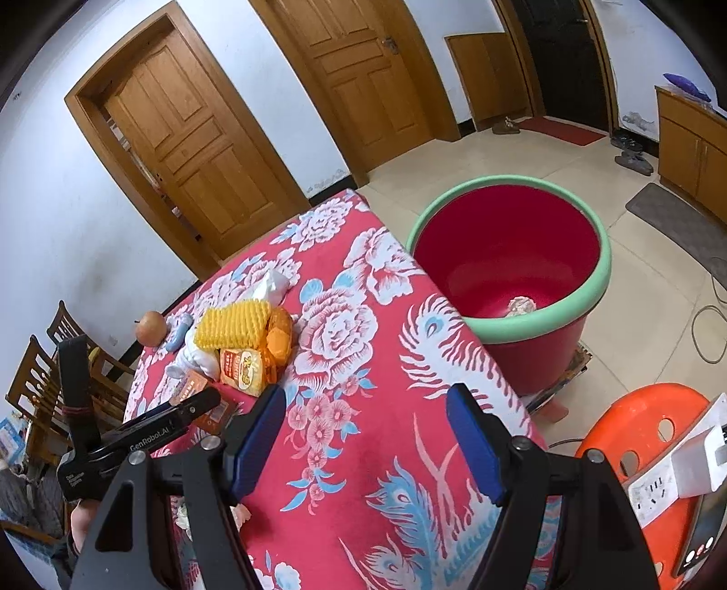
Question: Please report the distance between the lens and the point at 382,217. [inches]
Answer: 57.5 in

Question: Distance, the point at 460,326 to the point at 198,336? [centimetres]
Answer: 25.8 cm

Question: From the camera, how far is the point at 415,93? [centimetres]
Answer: 170.4 cm

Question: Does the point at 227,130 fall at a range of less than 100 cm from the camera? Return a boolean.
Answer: False

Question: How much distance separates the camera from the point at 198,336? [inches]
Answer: 10.3 in

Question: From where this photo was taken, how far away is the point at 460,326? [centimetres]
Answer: 20.1 cm

